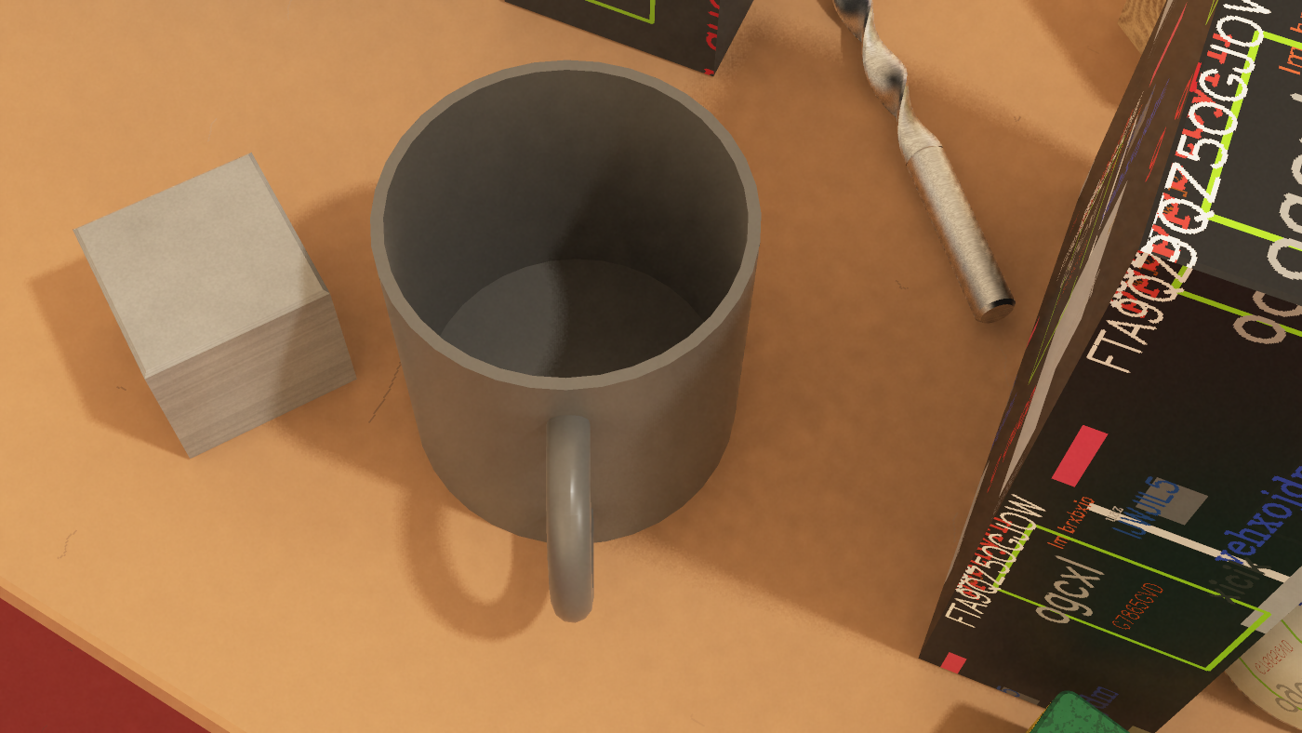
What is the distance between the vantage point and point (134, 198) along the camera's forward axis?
0.483 m

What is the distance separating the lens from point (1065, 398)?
11.22 inches

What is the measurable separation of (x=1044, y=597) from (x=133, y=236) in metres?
0.245

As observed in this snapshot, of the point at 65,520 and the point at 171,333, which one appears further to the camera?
the point at 65,520

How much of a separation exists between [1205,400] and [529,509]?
19.5 cm

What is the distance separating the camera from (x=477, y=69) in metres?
0.507

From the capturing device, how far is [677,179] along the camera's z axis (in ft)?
1.370

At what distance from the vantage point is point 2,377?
454 mm

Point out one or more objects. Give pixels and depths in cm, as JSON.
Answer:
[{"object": "block", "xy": [219, 303], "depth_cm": 40.9}]

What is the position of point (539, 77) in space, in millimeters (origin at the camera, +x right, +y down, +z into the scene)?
(-27, -71, 394)

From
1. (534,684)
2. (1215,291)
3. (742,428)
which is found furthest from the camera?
(742,428)

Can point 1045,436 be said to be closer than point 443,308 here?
Yes

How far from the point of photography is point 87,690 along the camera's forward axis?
4.079 feet

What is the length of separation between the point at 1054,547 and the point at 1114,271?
0.086 m

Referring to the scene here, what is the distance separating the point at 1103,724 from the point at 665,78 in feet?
0.788

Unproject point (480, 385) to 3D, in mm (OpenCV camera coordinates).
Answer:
(-38, 4, 359)

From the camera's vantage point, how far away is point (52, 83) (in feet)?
1.647

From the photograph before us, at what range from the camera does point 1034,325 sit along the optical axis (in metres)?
0.464
